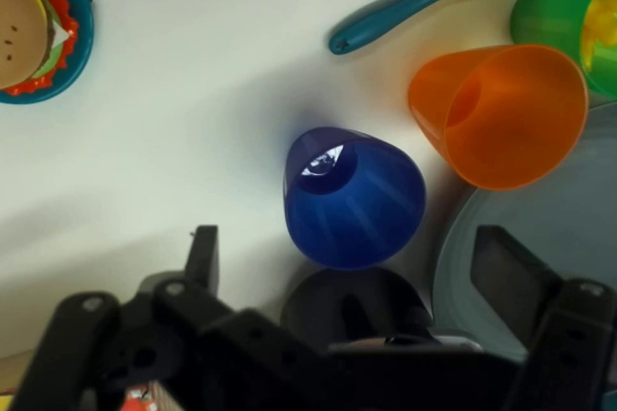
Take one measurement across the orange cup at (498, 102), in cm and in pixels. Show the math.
True size ~ 8.0 cm
Edge pixels: (491, 47), (510, 189)
Size in the image = sqrt((510 - 491)**2 + (189 - 47)**2) = 143 px
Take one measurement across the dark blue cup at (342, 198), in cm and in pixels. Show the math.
True size ~ 8.0 cm
Edge pixels: (282, 190), (424, 211)
Size in the image = sqrt((424 - 282)**2 + (211 - 190)**2) = 144 px
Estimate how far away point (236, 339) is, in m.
0.090
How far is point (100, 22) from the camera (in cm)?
28.4
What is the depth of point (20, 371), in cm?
32.7
